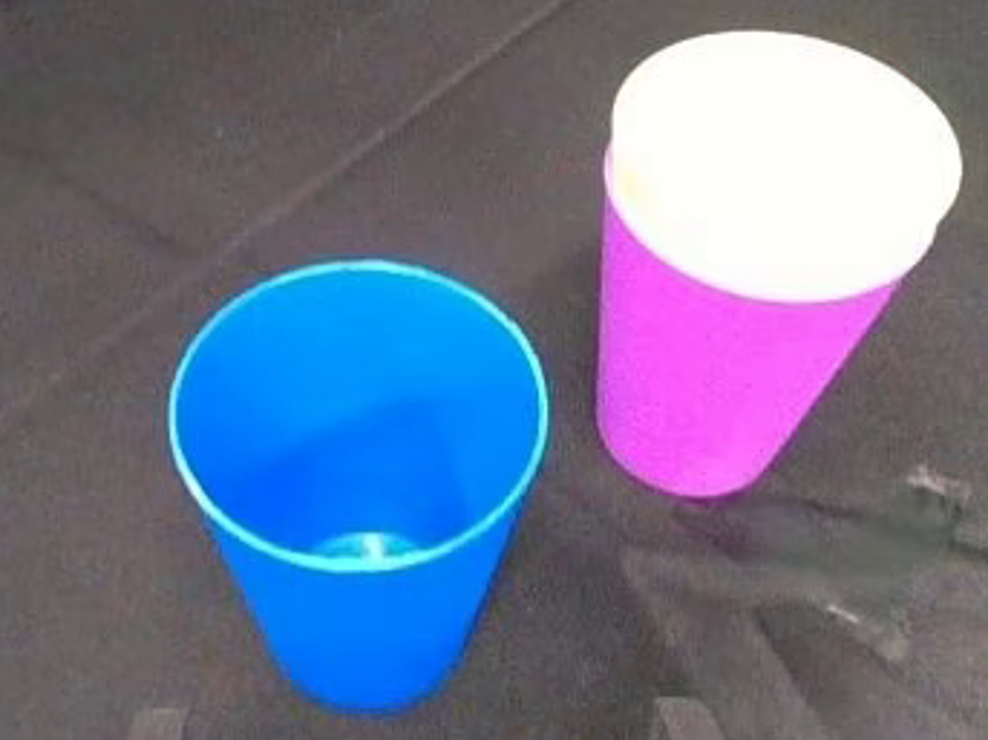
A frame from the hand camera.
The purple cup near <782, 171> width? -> 60 millimetres
